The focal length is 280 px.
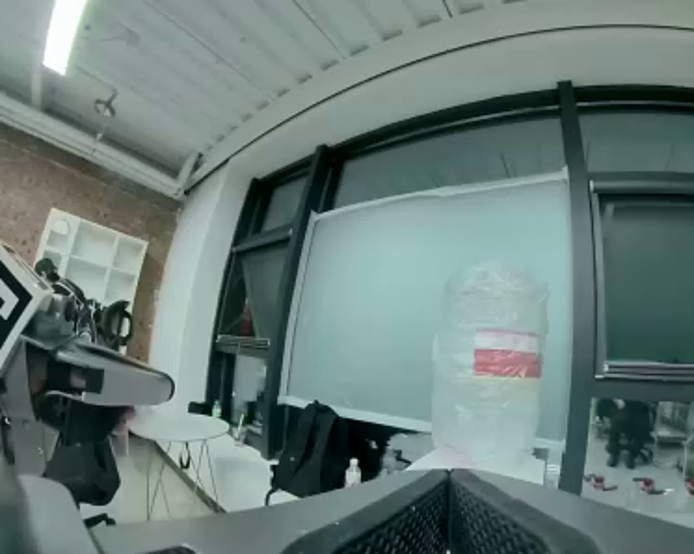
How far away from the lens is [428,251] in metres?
1.385

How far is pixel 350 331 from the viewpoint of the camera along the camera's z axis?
156.5 centimetres

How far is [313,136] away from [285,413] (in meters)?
1.991

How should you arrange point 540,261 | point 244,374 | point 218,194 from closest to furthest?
point 540,261 → point 244,374 → point 218,194

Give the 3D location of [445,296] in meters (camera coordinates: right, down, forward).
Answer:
(0.224, 0.041, 0.624)

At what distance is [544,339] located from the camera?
0.508 m

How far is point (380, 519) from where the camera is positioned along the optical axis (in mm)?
60

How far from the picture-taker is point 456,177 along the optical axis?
1.494 m

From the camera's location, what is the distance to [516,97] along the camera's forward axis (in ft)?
4.347

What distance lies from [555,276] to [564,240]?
17.0cm

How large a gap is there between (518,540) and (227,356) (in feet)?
8.760

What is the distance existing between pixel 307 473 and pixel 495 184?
168.6 centimetres

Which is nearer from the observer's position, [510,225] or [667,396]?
[667,396]

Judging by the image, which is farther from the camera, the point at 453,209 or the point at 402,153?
the point at 402,153

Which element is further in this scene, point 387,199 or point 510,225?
point 387,199

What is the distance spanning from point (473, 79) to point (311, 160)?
1410 mm

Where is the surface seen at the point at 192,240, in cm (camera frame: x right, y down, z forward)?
(-147.1, -36.9, 276.6)

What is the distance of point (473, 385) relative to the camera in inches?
19.33

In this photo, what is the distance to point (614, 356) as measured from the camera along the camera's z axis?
0.680 metres

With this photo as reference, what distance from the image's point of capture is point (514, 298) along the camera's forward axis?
495 mm

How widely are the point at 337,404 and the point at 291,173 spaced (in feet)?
6.620

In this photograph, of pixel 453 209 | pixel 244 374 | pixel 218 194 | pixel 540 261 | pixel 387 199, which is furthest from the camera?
pixel 218 194

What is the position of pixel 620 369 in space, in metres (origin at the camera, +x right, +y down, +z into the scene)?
(0.913, 0.286, 0.619)
